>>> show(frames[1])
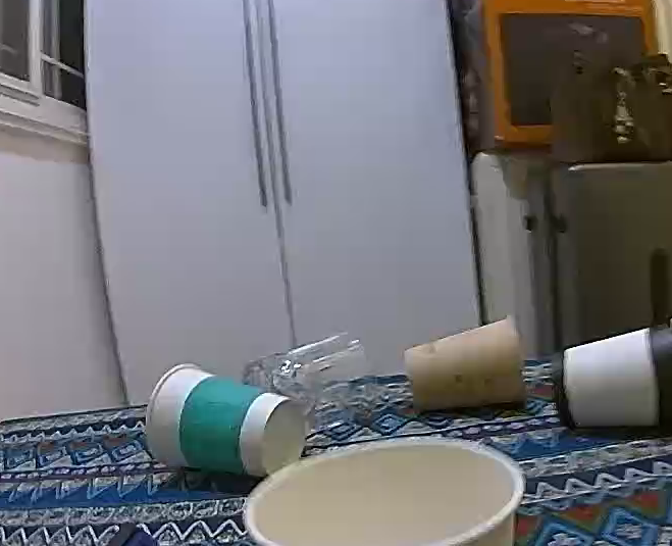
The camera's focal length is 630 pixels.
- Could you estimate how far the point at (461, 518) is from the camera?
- 0.17 m, roughly.
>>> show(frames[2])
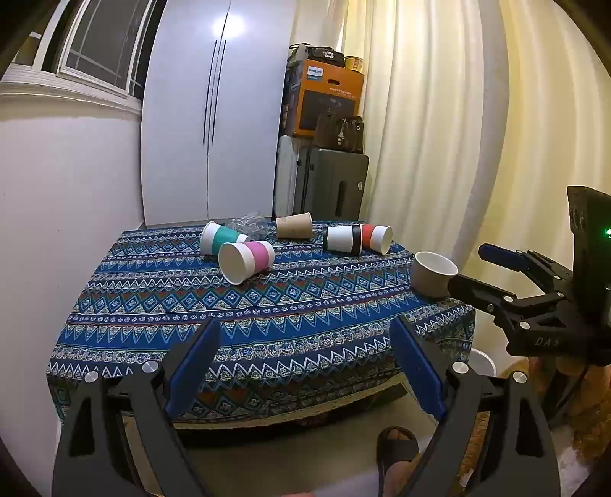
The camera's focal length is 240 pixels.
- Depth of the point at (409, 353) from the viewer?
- I'd estimate 0.09 m.
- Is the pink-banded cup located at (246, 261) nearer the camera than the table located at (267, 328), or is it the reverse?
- The closer one is the table.
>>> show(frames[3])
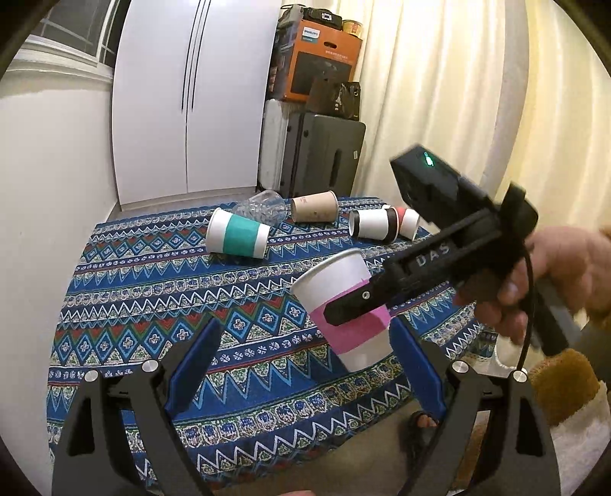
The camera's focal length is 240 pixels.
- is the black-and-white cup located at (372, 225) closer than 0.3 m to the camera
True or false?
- false
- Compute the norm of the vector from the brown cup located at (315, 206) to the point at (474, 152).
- Just about 0.77 m.
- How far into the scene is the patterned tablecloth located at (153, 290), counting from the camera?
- It's about 0.28 m away.
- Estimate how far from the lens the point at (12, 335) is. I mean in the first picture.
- The depth is 1.20 m.
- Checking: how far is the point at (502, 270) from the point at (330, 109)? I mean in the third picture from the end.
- It comes to 0.61 m.
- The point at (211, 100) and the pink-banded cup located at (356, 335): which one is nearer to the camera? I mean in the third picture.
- That would be the pink-banded cup located at (356, 335).
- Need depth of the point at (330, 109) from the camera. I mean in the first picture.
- Estimated at 1.64 m.
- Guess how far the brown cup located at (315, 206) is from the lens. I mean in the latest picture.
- I'd say 0.47 m.
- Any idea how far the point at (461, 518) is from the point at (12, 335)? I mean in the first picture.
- That's roughly 1.25 m.
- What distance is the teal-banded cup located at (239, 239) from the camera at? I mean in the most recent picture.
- Around 0.34 m.
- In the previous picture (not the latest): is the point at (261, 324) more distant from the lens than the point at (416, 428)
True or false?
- false
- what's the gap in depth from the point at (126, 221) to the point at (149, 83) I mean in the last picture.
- Approximately 0.46 m.
